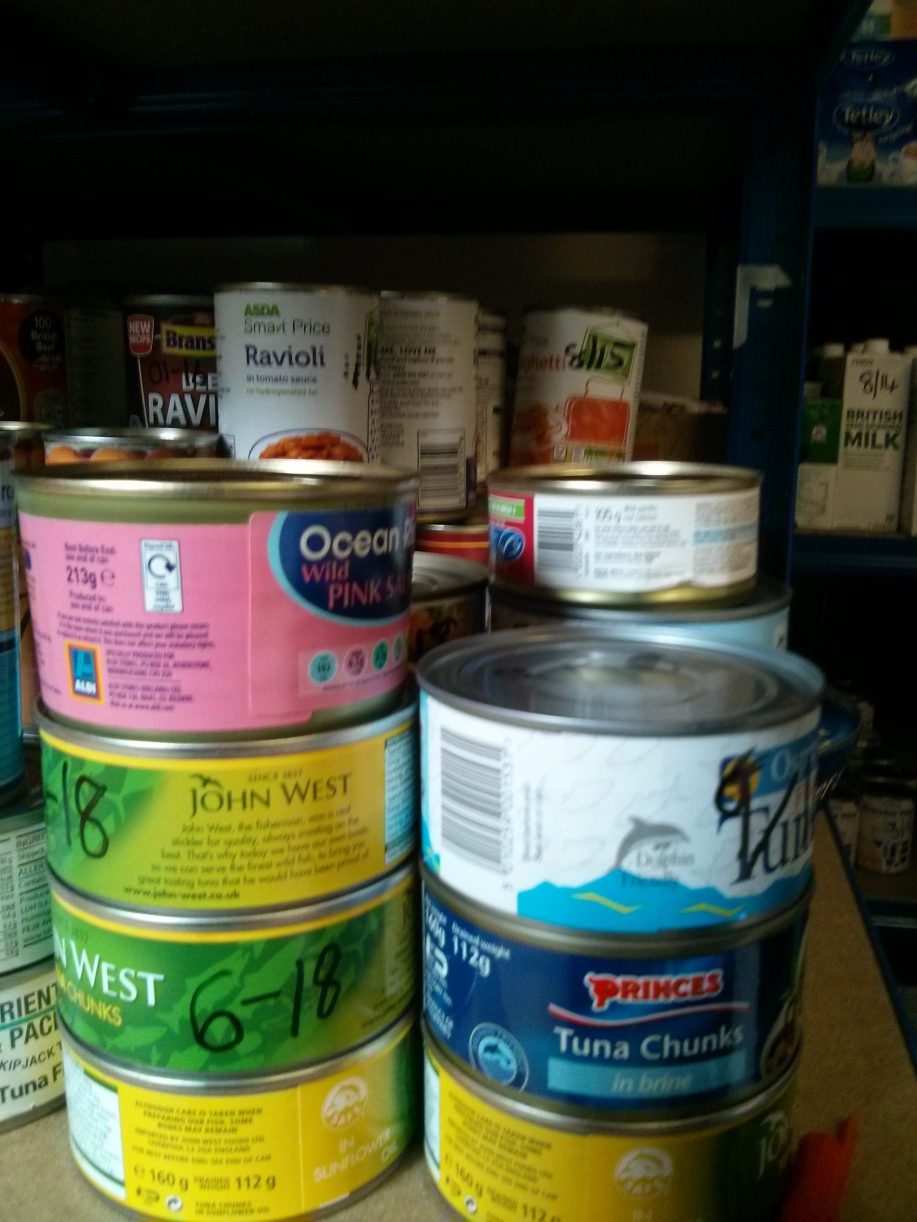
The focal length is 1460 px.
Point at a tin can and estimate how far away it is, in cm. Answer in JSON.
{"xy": [219, 594], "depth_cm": 30.5}
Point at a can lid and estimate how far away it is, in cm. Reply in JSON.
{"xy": [619, 682], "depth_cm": 34.6}
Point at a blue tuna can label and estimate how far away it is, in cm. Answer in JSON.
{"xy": [614, 1011], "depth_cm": 30.1}
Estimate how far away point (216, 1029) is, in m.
0.326
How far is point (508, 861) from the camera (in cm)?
30.3
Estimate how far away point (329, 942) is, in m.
0.331
